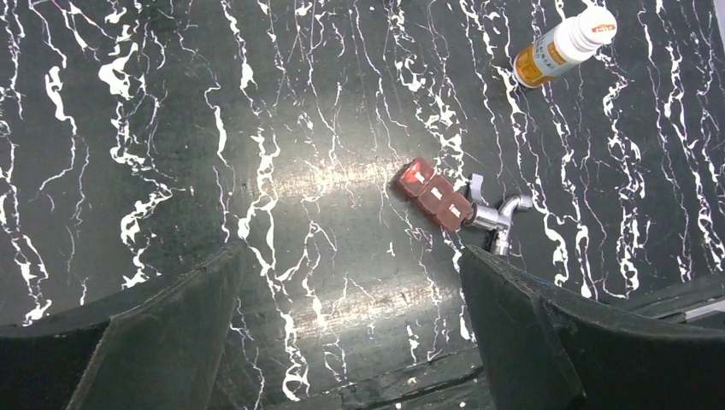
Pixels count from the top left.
The range from the camera to the point at 562,272 is 46.5 centimetres.
Relative to the point at 138,336, the point at 269,82 is further back by 31.8 centimetres.
Of the point at 73,206 and the point at 616,76, the camera is closer to the point at 73,206.
From the lens, the point at 523,30 is about 48.2 centimetres away.
